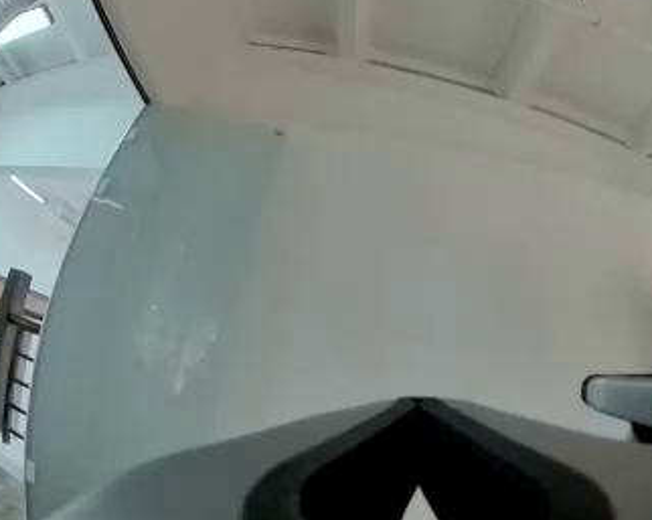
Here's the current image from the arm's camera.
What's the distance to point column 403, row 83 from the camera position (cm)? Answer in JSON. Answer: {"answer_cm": 230.2}
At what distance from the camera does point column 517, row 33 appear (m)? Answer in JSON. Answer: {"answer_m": 1.749}
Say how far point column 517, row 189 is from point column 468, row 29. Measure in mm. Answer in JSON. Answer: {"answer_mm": 1541}
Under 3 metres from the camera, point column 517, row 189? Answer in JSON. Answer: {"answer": true}
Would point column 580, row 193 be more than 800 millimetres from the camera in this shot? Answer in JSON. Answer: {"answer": true}
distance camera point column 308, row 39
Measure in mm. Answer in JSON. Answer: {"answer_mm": 2542}
